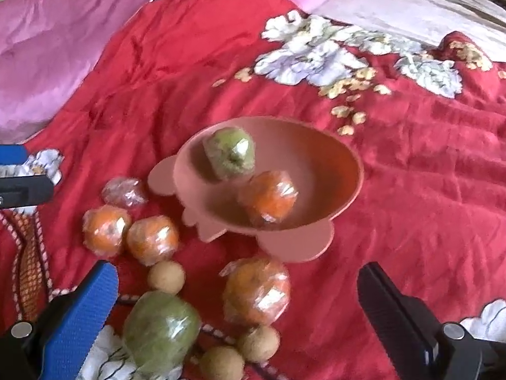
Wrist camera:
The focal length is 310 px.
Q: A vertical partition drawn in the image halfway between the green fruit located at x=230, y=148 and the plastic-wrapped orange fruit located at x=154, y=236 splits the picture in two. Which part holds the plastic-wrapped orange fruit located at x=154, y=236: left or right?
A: left
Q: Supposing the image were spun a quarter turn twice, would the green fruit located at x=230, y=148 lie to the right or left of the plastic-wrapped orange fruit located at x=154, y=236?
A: left
